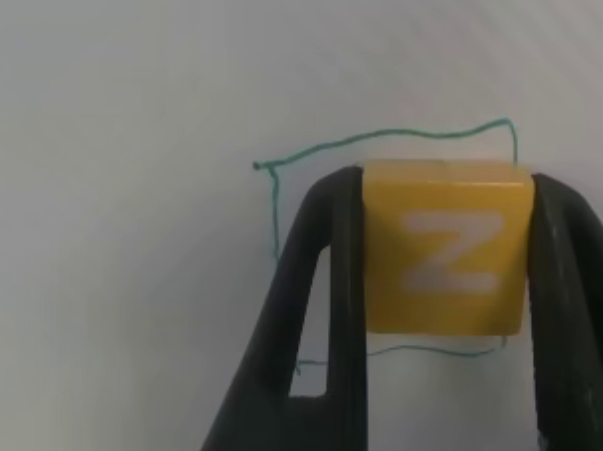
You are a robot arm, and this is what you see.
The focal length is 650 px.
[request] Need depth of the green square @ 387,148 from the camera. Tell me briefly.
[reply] About 12.1 cm.
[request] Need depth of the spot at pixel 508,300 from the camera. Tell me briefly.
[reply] About 11.6 cm.
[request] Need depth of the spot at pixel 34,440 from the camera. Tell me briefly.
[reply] About 14.9 cm.
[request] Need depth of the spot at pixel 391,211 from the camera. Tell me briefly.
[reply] About 11.2 cm.
